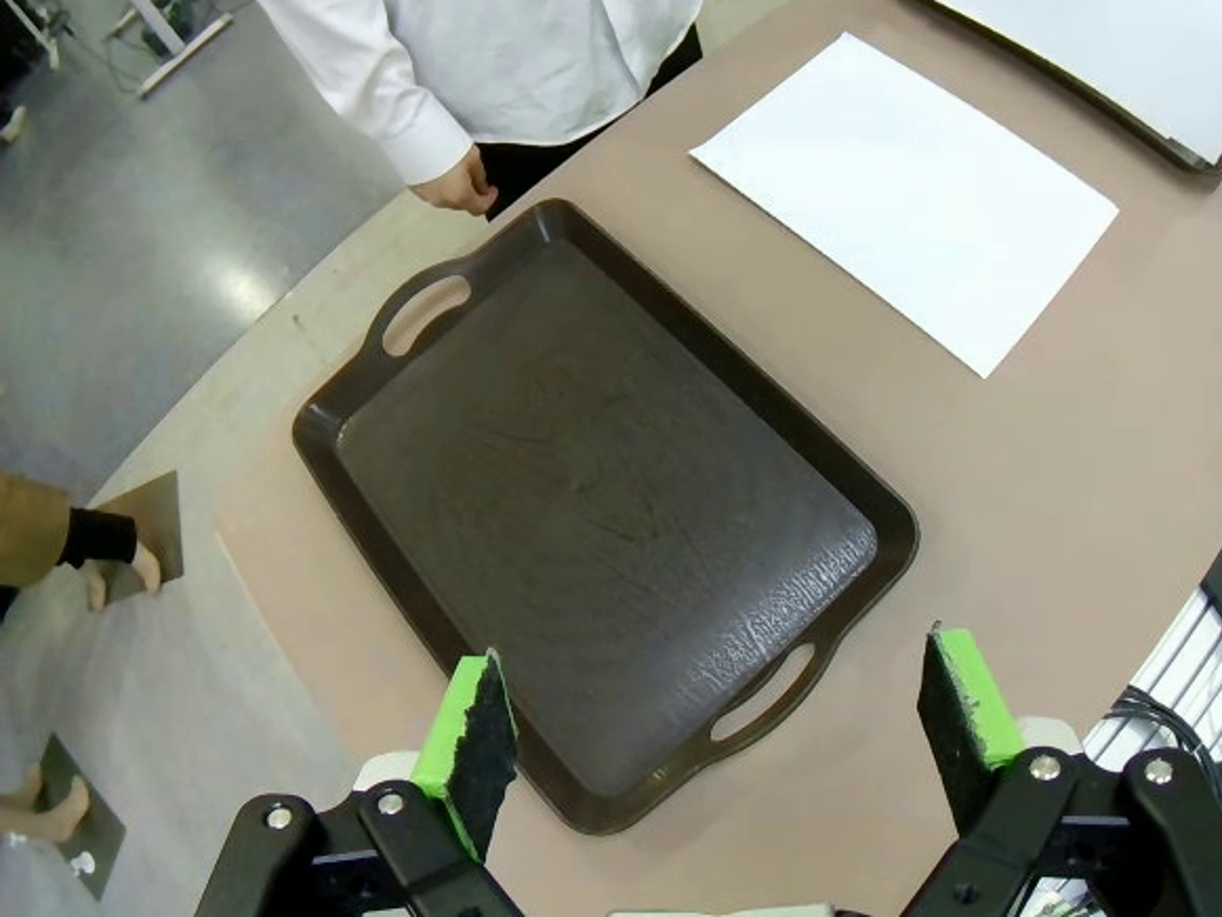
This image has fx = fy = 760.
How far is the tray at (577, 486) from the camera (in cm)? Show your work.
Real size ≈ 29.1 cm
Opposite edges: (441, 664), (736, 349)
Size in the image = √((736 - 441)² + (664 - 349)²) = 432 px
Depth = focal length × real size / size in the image = 760 × 29.1 / 432 = 51.2 cm
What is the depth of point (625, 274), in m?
0.56
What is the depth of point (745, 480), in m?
0.51
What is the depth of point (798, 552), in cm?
48.4
